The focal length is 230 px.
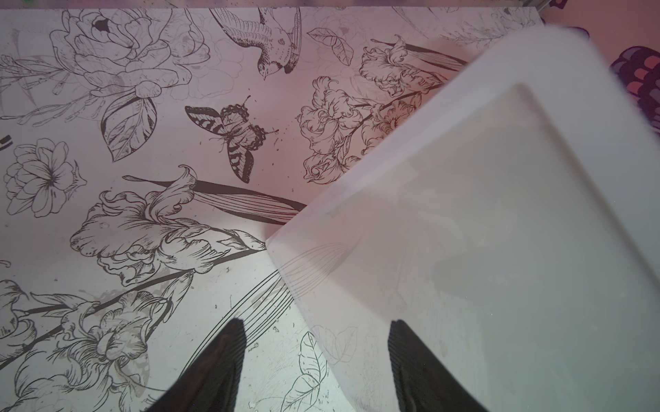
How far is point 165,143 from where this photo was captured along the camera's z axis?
0.751 ft

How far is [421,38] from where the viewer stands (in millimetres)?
349

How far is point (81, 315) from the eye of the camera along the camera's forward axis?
0.608 ft

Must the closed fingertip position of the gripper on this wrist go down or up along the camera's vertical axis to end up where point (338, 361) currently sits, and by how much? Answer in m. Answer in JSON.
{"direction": "down", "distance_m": 0.090}

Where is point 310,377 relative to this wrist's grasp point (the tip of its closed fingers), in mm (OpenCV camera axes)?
(-7, 102, 119)

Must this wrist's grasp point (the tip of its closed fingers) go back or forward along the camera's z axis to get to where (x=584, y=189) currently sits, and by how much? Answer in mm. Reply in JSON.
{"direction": "back", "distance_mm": 42}

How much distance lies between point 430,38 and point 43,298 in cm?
52.2

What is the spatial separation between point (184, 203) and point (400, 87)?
0.981 ft

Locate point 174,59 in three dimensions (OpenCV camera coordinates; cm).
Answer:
(-15.5, -14.4, 25.0)

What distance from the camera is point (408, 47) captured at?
338mm

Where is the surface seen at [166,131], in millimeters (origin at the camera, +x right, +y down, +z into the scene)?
(-152, -66, 232)

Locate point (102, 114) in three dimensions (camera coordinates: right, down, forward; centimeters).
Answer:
(-20.6, -7.9, 22.1)

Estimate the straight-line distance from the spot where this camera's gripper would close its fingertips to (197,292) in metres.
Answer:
0.16

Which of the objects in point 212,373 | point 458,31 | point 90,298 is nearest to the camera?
point 212,373

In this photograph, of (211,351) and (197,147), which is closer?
(211,351)

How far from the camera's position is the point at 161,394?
0.19 m

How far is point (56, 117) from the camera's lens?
212 millimetres

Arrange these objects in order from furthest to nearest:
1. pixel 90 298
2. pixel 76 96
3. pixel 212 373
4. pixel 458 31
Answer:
1. pixel 458 31
2. pixel 76 96
3. pixel 90 298
4. pixel 212 373

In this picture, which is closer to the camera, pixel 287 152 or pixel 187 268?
pixel 187 268

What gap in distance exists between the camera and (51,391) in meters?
0.17

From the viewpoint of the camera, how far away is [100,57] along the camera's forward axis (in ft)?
0.76

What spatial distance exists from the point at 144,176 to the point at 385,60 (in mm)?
320

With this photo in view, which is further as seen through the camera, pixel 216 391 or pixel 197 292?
pixel 197 292

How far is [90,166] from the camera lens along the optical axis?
8.25 inches

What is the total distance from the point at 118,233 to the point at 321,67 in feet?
0.90

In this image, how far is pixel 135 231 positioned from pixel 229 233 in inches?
3.09

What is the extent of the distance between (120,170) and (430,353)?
0.27 m
